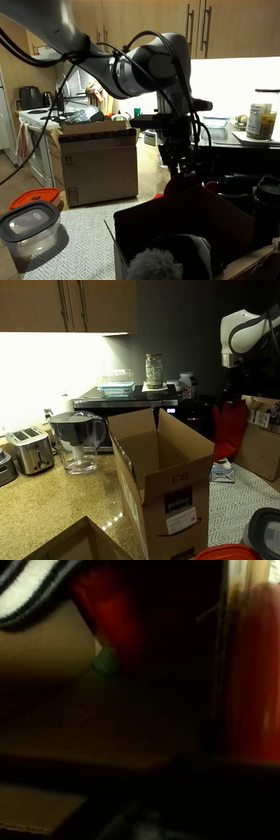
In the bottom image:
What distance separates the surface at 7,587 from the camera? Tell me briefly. 0.257 meters or so.
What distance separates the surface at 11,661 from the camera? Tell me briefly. 0.339 meters or so.
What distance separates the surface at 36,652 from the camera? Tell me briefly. 0.367 meters or so.
